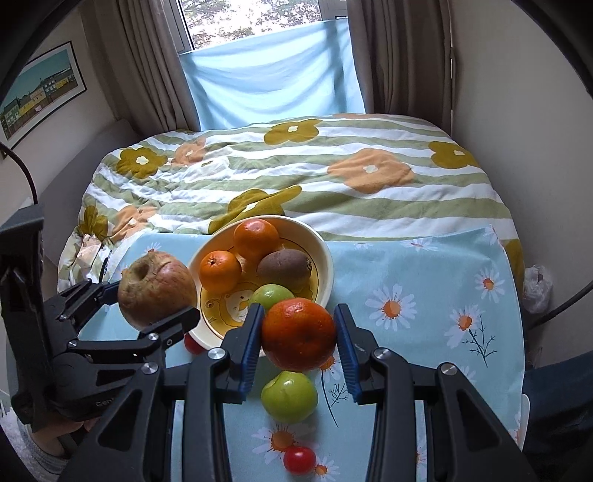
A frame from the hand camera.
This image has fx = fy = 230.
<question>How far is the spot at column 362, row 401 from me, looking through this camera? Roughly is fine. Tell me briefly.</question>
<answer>Approximately 6 cm.</answer>
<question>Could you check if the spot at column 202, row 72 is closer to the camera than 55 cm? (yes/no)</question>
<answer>no</answer>
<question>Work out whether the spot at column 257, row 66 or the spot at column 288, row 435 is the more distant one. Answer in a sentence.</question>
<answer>The spot at column 257, row 66, it's more distant.</answer>
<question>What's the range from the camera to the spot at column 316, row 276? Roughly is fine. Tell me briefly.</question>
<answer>Maybe 28 cm.</answer>
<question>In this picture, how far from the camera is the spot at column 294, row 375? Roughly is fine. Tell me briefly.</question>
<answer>Maybe 19 cm.</answer>
